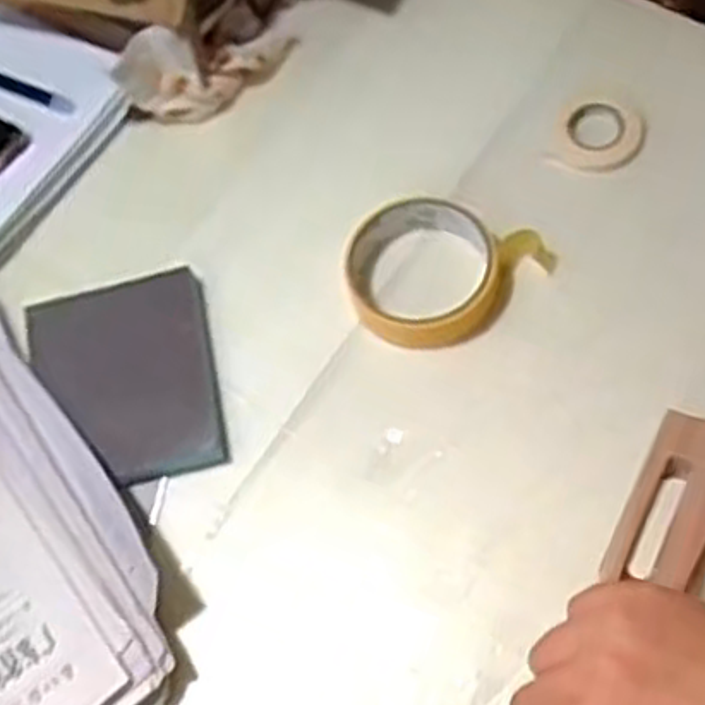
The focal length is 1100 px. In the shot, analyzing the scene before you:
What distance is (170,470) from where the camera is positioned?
60.8cm

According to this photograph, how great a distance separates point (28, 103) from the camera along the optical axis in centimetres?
73.0

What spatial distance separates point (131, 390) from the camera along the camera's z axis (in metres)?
0.629

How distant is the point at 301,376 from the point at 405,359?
0.195 ft

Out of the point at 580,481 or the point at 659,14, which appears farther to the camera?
the point at 659,14

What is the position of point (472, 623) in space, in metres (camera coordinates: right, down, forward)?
(0.061, 0.139, 0.549)

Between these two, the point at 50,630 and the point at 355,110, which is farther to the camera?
the point at 355,110

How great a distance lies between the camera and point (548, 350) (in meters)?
0.610

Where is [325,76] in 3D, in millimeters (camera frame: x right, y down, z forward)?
(-14, -167, 715)

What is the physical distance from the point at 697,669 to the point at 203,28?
50.3 cm

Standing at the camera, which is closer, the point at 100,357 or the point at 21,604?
the point at 21,604

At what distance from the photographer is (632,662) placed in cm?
38.2

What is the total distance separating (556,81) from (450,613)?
0.325m

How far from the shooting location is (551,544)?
55.6 centimetres

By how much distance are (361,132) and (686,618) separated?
389 mm

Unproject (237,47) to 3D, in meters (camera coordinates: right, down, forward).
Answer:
(-0.067, -0.183, 0.720)

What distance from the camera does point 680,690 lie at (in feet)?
1.231

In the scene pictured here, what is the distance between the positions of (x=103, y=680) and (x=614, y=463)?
0.280m

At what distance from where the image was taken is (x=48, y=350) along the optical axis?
647mm

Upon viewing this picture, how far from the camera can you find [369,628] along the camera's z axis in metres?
0.560

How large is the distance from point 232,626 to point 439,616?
107 millimetres
